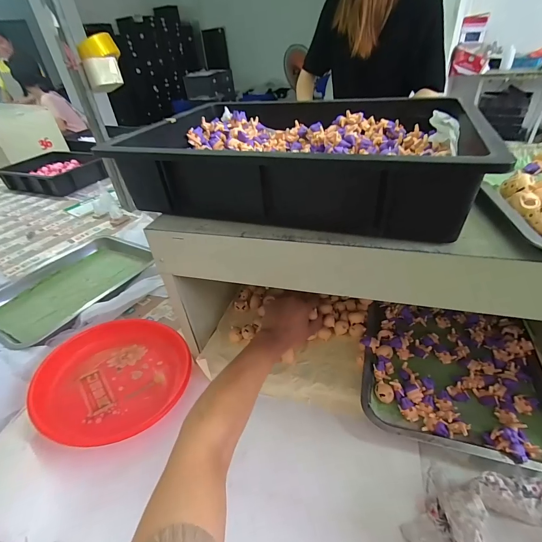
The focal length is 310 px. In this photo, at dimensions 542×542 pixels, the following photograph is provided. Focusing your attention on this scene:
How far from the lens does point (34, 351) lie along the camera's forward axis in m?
0.547

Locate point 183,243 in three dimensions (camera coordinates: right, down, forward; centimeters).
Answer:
(-11.3, -3.6, 39.9)

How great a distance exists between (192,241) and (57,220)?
917mm

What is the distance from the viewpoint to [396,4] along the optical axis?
33.94 inches

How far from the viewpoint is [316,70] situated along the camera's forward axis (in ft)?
3.601

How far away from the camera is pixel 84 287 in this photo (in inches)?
29.04

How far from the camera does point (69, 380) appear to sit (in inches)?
19.97

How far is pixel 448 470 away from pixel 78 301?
77.1 centimetres

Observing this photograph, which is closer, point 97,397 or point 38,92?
point 97,397

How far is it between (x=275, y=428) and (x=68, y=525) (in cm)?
28.5

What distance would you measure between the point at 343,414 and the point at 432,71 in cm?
99.3

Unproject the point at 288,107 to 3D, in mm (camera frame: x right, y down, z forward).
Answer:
(32, -294, 554)

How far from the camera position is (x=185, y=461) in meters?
0.281

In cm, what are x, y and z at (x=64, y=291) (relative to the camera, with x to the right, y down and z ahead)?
(-48.4, 4.9, 72.3)

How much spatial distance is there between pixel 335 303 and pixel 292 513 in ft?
1.129

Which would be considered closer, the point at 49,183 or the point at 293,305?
the point at 293,305

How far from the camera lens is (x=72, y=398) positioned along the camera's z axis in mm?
488

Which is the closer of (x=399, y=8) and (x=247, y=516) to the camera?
(x=247, y=516)

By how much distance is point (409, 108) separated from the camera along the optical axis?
1.580 ft

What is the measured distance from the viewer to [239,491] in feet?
1.285

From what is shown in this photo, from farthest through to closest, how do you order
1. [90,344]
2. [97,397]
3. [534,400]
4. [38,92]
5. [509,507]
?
[38,92]
[90,344]
[97,397]
[534,400]
[509,507]

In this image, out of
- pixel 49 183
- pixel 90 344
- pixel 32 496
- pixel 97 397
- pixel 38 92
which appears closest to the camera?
pixel 32 496

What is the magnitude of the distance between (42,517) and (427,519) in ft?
1.530
